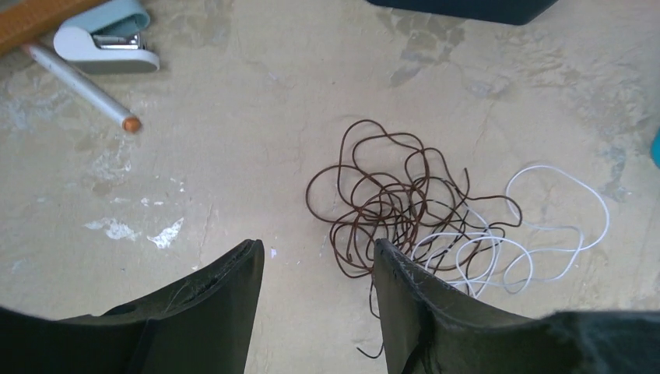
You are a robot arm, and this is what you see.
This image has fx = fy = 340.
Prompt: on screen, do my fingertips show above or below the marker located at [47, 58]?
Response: below

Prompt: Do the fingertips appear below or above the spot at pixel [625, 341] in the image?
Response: above

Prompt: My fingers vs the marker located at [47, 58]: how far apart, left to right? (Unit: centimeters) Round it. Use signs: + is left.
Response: 21

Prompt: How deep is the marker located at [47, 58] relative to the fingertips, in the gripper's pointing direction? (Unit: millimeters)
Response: 163

